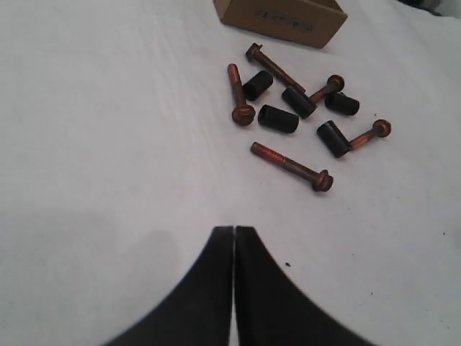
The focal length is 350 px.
1. Does a 30 mm opening suffice to grasp the sleeve across its width? Write 1 for yes and 0 for no.
1
2. how long the sleeve is?
37 mm
3. Find the distance between the sleeve and the camera.
318 mm
4. depth from camera for the box
393 mm
